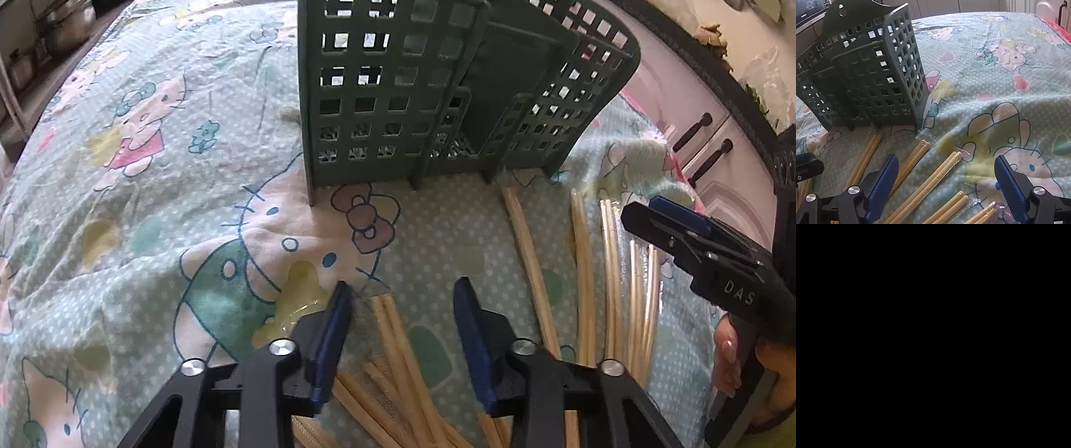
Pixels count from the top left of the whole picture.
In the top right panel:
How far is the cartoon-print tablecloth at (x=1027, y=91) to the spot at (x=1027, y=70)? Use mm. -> ~52 millimetres
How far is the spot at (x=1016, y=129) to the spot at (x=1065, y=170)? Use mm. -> ~68 millimetres
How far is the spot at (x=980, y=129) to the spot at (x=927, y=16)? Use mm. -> ~1692 millimetres
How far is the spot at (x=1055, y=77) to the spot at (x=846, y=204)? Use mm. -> ~277 millimetres
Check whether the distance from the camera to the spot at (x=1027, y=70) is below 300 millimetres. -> Yes
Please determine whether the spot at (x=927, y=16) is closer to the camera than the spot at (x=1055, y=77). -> No
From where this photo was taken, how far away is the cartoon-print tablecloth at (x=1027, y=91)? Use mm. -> ~183 millimetres
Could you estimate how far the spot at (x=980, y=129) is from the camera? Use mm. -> ~157 millimetres
